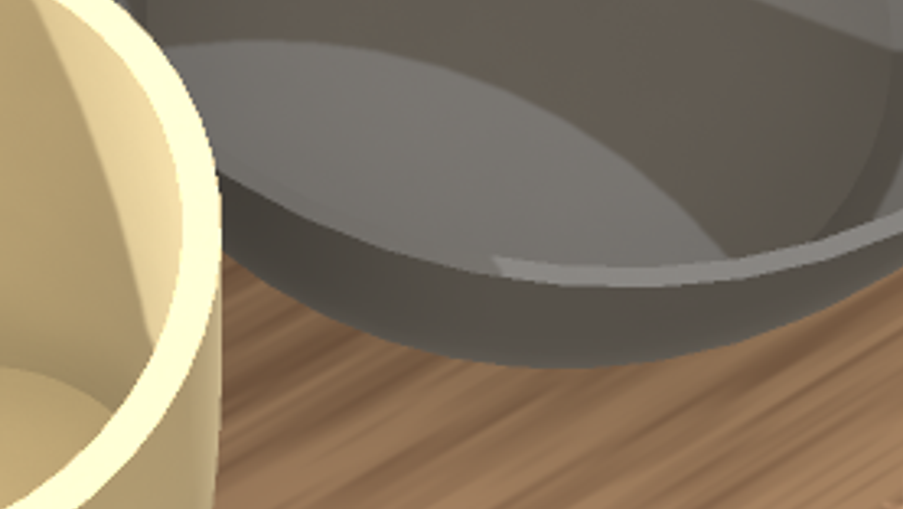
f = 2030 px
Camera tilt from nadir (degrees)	26
